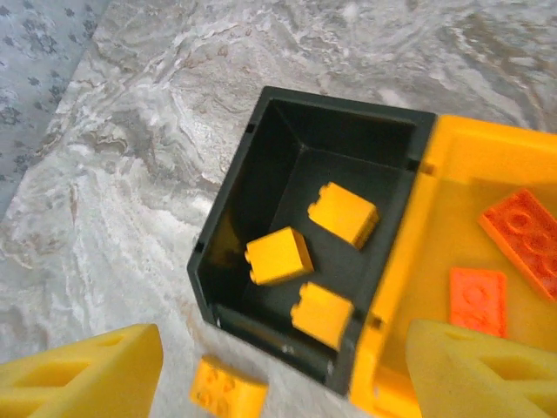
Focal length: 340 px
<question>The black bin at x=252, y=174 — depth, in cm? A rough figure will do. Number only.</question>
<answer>25</answer>
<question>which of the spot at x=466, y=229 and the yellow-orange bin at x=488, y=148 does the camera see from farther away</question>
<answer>spot at x=466, y=229</answer>
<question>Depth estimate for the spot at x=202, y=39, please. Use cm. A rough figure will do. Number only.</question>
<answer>39</answer>
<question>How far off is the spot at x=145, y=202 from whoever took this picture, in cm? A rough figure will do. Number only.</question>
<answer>36</answer>
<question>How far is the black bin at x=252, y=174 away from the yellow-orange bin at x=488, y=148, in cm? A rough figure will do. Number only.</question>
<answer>15</answer>
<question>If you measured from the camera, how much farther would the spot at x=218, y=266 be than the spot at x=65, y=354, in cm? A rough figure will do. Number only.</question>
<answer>17</answer>
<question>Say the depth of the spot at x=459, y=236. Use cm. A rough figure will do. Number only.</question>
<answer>24</answer>
